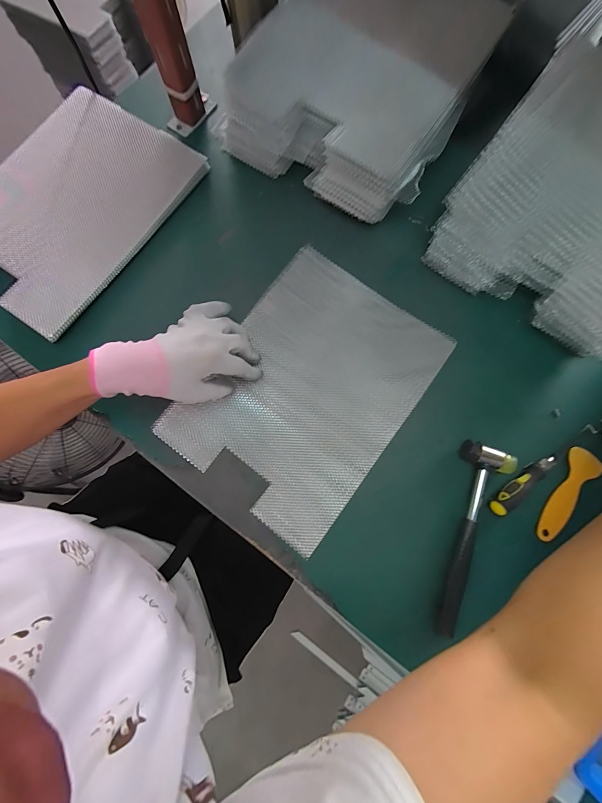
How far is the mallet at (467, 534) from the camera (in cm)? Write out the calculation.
Edge pixels: (504, 451), (435, 631)
Actual span across the view ≈ 22.3 cm
Span in pixels = √((504 − 435)² + (631 − 451)²) = 193 px
Focal length ≈ 310 px
Depth = focal length × actual span / span in pixels = 310 × 22.3 / 193 = 35.8 cm
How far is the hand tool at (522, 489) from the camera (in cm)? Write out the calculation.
Edge pixels: (494, 514), (553, 454)
Actual span across the view ≈ 10.1 cm
Span in pixels = √((553 − 494)² + (514 − 454)²) = 84 px
Depth = focal length × actual span / span in pixels = 310 × 10.1 / 84 = 37.3 cm
